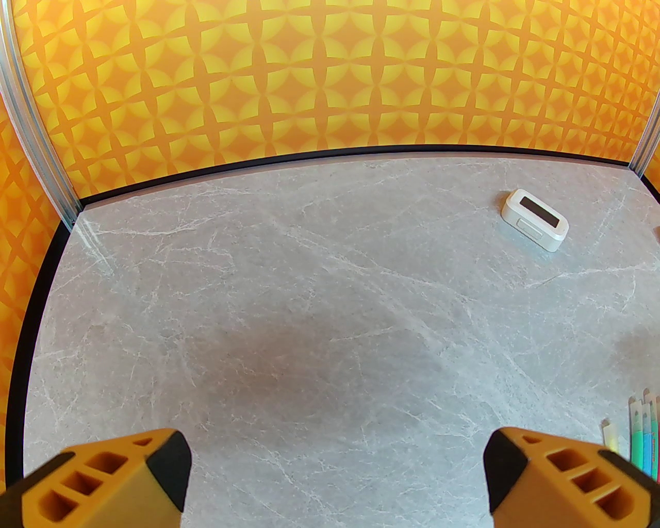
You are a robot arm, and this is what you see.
The depth of point <452, 425> is 252 mm.
From the camera's viewpoint, the farther of point <425, 483> and point <433, 211> is point <433, 211>.
Of the pair point <202, 100> and point <343, 440>, the one farther out is point <202, 100>.
Relative to the camera, point <364, 125> sits at a depth of 464 mm.
Along the camera's viewing axis, point <321, 78> is 396 mm out.
